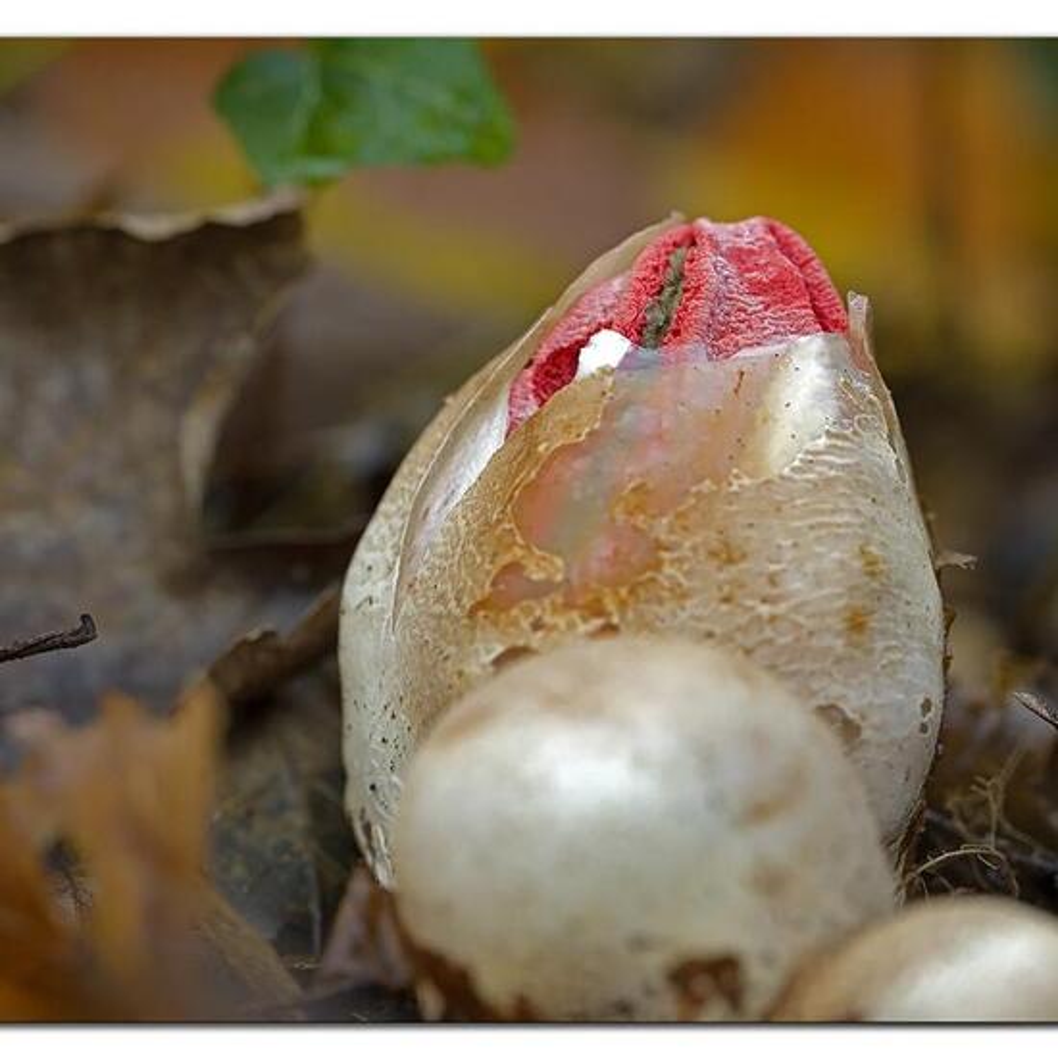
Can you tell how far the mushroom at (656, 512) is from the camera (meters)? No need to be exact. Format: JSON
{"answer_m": 0.18}
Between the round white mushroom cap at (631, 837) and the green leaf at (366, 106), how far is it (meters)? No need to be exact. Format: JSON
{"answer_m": 0.13}
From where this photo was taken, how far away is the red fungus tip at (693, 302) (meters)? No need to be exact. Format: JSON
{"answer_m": 0.19}
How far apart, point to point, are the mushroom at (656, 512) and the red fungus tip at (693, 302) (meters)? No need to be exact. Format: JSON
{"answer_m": 0.02}
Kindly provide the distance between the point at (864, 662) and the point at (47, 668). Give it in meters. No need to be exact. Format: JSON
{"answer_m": 0.08}
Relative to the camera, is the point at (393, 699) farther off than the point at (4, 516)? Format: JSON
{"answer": false}
